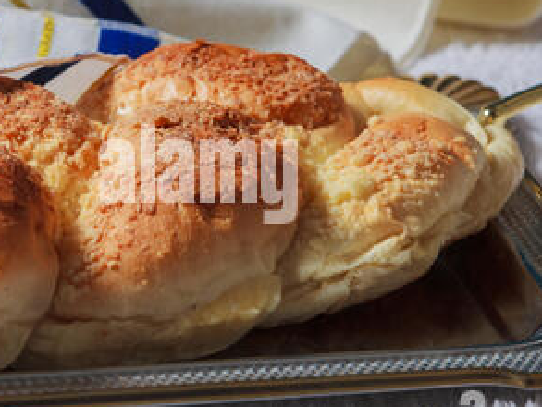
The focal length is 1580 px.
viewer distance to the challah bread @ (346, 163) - 0.61 m
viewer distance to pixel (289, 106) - 0.63 m
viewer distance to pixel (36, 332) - 0.57 m
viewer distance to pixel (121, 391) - 0.54 m
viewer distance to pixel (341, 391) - 0.55 m
